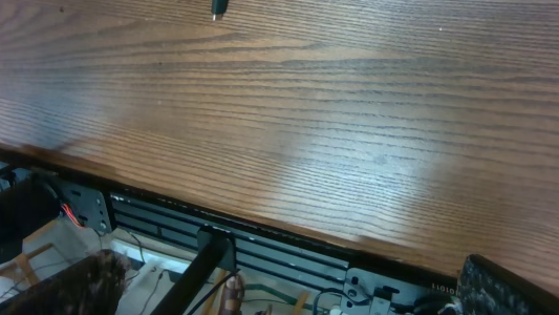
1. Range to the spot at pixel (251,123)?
0.333m.
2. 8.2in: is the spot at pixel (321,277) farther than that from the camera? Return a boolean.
True
